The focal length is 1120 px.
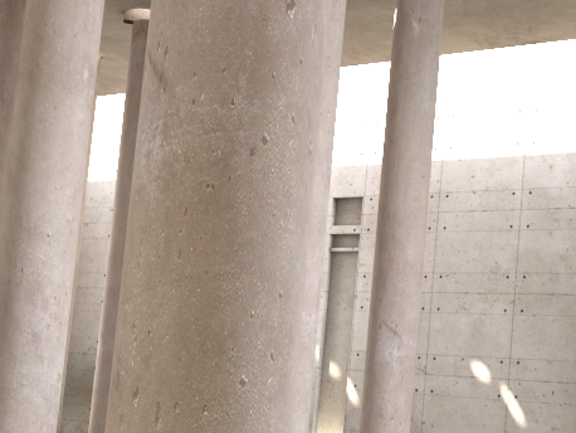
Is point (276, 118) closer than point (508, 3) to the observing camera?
Yes

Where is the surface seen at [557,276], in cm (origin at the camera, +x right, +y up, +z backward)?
(651, -144, -2661)

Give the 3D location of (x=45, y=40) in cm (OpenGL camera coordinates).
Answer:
(-248, 179, -1180)

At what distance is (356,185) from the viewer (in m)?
30.6

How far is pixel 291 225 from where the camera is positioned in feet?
15.5

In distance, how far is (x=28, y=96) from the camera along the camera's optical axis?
11.7 m

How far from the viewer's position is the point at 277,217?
184 inches

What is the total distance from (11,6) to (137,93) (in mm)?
3462

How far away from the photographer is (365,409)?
17227 mm

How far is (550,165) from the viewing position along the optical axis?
2731 cm

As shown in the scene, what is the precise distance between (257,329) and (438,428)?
2395 cm

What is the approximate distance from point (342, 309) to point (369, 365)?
1300cm

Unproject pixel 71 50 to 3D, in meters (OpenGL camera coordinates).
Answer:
(-2.23, 1.70, -11.82)

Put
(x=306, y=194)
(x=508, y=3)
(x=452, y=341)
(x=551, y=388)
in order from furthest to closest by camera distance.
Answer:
(x=452, y=341) → (x=551, y=388) → (x=508, y=3) → (x=306, y=194)

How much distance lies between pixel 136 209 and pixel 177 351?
668 mm

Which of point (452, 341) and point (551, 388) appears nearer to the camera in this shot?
point (551, 388)

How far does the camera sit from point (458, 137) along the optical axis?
29015mm

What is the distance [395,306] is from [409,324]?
36 centimetres

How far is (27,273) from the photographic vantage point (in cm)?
1137

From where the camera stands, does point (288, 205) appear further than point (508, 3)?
No

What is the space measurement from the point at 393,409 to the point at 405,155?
13.2 ft

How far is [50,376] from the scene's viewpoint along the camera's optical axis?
37.3 feet

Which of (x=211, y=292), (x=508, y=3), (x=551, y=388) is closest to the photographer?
(x=211, y=292)
